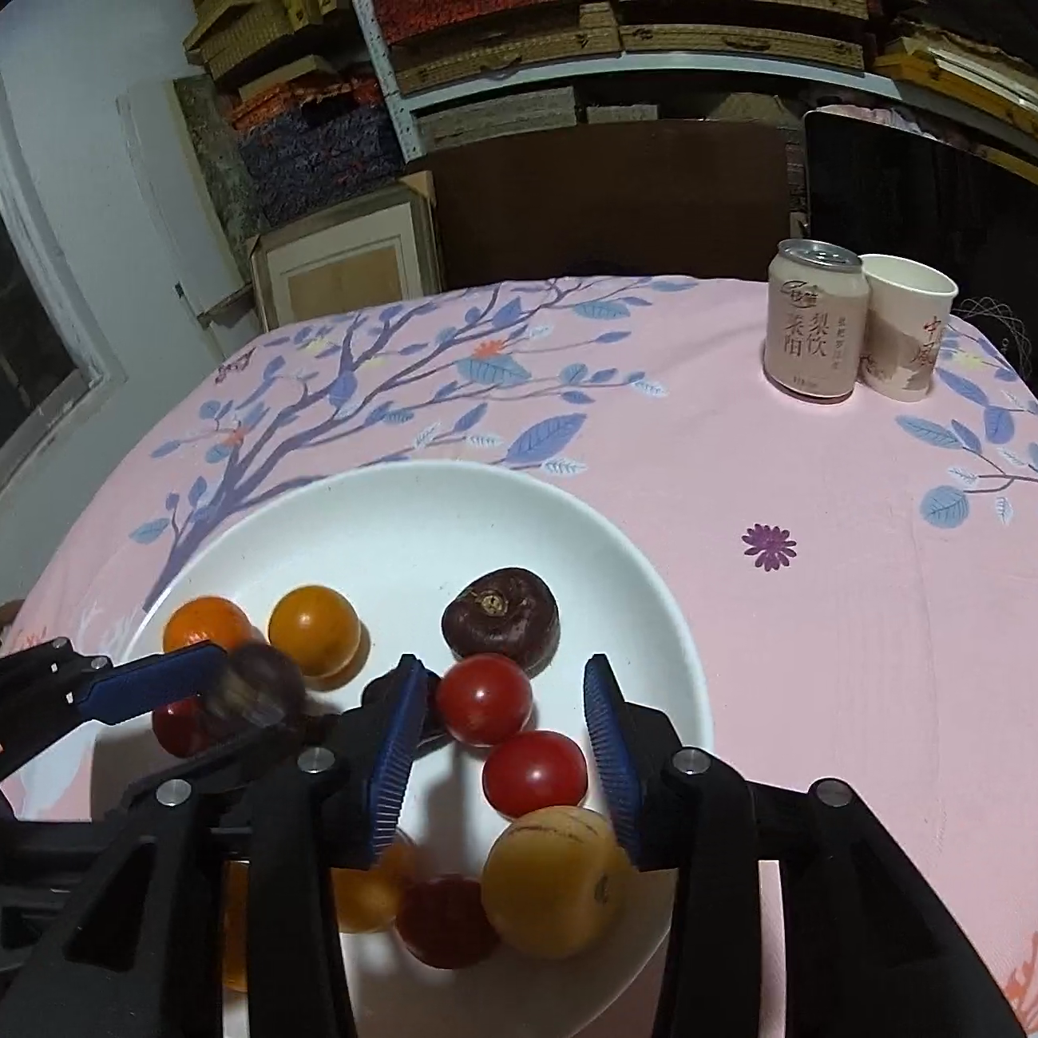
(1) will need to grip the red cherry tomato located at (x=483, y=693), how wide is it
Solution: 2.9 cm
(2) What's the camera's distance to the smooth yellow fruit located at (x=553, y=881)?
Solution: 9.4 cm
